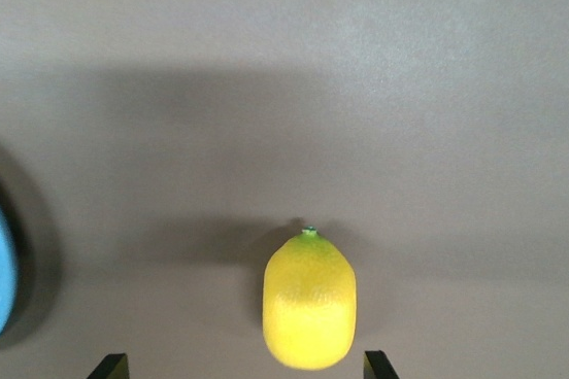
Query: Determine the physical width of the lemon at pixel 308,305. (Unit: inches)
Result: My estimate is 2.1 inches.
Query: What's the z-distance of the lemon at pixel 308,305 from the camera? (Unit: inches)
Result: Somewhere near 8.7 inches.
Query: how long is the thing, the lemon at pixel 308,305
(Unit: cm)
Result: It's about 8.5 centimetres long.
